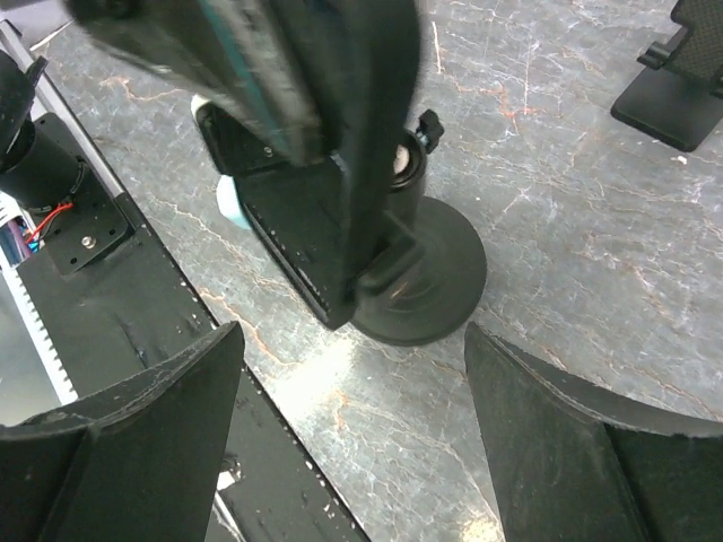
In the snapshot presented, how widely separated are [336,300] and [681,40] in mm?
341

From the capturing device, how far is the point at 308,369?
0.32m

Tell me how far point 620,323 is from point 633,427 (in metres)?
0.27

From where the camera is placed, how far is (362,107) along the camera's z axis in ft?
0.23

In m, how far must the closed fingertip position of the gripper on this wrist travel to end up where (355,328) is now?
0.18

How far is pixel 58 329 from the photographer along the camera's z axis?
361 millimetres

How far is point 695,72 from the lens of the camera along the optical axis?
0.31 metres

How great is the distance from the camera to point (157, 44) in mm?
109

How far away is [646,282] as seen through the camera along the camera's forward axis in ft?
0.99

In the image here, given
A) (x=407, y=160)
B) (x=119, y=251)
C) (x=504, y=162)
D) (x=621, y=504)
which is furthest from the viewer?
(x=119, y=251)

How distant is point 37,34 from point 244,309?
48.8cm

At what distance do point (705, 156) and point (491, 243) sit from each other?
0.576 feet

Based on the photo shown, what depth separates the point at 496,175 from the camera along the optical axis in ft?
1.16

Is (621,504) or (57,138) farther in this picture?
(57,138)

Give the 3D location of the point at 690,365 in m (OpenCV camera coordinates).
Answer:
(0.212, 0.060, 0.279)

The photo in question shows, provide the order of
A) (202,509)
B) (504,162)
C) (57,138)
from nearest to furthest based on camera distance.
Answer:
(202,509) < (504,162) < (57,138)

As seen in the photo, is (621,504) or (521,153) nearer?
(621,504)

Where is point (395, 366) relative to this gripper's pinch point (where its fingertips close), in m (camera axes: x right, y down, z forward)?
(0.027, 0.045, 0.160)

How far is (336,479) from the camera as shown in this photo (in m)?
0.29

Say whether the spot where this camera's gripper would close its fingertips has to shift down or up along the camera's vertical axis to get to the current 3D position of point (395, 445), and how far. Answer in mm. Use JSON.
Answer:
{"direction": "down", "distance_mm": 93}

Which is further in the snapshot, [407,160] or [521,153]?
[521,153]

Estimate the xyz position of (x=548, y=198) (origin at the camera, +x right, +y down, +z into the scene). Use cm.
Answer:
(14.6, -5.7, 33.9)

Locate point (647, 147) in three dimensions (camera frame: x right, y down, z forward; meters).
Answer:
(0.226, -0.098, 0.342)

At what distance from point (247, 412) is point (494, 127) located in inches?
11.84

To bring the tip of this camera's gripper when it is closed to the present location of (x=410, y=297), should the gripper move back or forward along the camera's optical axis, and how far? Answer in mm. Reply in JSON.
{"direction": "forward", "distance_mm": 158}

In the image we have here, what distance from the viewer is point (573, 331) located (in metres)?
0.30

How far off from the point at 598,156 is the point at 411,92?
33.6 centimetres
